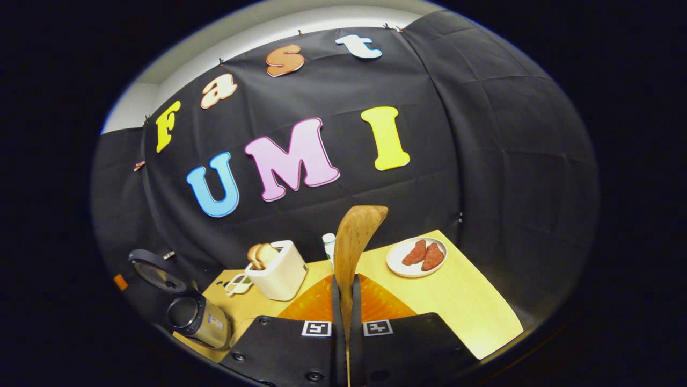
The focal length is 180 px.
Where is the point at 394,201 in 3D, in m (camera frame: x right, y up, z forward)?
(0.230, -0.019, 0.774)

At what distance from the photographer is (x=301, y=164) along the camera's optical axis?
0.710m

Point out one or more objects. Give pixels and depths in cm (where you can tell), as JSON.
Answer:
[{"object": "square code marker", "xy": [316, 328]}, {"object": "light wooden spoon", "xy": [354, 236], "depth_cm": 11.5}]

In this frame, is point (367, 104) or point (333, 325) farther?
point (367, 104)

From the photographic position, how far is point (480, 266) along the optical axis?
0.695 meters

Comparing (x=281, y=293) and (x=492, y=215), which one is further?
(x=492, y=215)

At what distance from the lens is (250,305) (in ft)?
1.527

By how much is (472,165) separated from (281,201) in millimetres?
946

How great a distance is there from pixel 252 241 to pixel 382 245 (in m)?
0.659

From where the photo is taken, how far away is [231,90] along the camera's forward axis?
570mm

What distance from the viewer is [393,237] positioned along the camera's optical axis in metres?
0.813

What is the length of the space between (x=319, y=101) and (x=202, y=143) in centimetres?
61.0

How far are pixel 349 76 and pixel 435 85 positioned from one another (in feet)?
1.595

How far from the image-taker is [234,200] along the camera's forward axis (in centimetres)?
70.4

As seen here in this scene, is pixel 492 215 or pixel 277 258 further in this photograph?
pixel 492 215

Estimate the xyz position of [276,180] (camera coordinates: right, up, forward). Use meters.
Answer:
(-0.301, 0.086, 0.715)

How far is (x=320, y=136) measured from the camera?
69.0cm

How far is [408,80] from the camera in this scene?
660mm
